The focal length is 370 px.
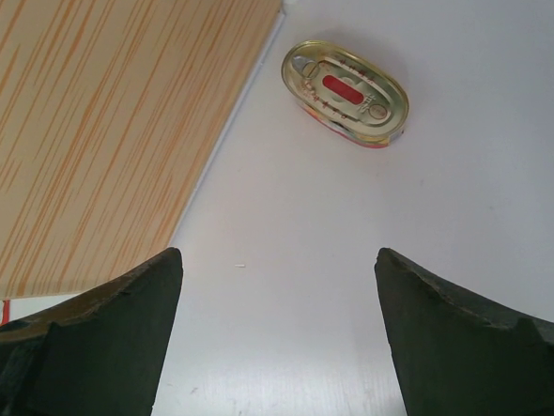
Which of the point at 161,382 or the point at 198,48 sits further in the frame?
the point at 161,382

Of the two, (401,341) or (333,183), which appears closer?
(401,341)

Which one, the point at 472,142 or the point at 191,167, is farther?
the point at 191,167

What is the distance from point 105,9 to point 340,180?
0.877ft

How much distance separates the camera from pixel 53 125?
25.4 centimetres

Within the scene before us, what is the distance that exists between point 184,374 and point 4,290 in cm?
22.7

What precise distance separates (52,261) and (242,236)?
0.640 ft

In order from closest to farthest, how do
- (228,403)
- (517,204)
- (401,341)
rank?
(401,341)
(517,204)
(228,403)

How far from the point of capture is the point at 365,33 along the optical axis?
0.424 meters

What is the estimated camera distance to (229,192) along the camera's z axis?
0.443 m

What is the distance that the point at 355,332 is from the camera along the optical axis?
1.263 feet

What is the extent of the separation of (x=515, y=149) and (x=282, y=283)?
0.922 feet

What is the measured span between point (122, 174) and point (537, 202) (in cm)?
39.8

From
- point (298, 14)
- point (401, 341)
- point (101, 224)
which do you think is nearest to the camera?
point (401, 341)

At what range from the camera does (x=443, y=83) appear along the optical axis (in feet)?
1.293

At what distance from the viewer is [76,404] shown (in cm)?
7.2

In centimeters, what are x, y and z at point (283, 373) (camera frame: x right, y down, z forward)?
(0.7, 18.2, 39.9)

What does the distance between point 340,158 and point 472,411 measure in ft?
1.161

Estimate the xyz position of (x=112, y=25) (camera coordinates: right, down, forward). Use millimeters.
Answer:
(-117, -130, 262)

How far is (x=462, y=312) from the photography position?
0.272 feet

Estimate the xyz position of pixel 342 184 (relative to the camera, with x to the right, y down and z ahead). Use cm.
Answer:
(7.3, -2.6, 40.9)

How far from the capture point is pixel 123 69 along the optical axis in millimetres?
287

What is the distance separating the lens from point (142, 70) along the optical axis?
30.3 centimetres
